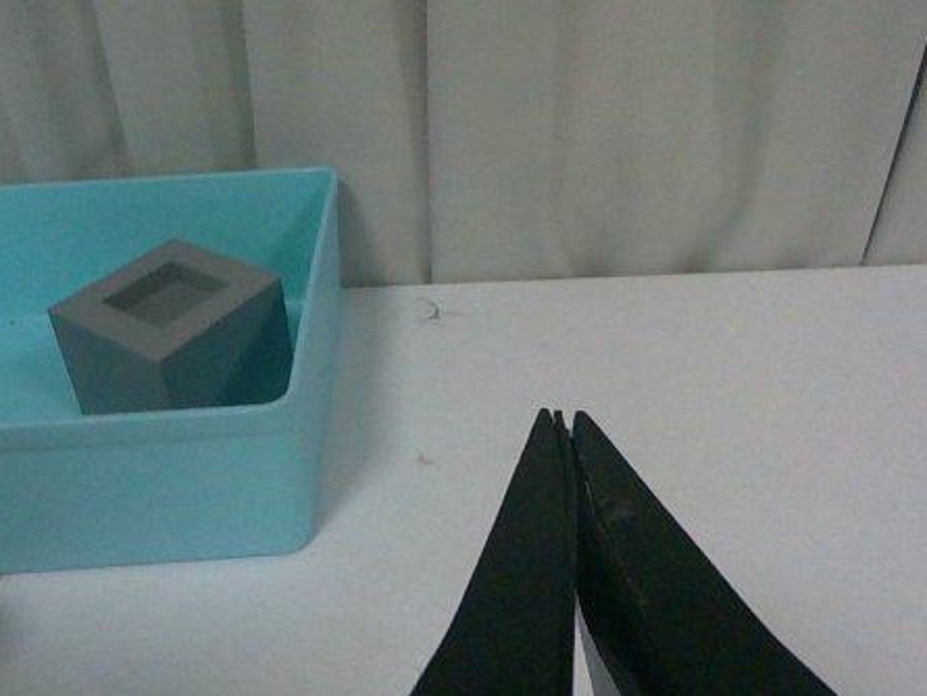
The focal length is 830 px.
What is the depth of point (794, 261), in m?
0.615
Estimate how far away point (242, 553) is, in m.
0.405
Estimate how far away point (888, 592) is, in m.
0.386
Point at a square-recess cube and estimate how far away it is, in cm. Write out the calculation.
Position in the image: (182, 330)
Edge pixels: (56, 332), (286, 317)
Apparent size = sqrt((286 - 56)^2 + (332 - 317)^2) = 230 px
Real size ≈ 12.4 cm
Distance = focal length * real size / apparent size = 830 * 12.4 / 230 = 44.7 cm
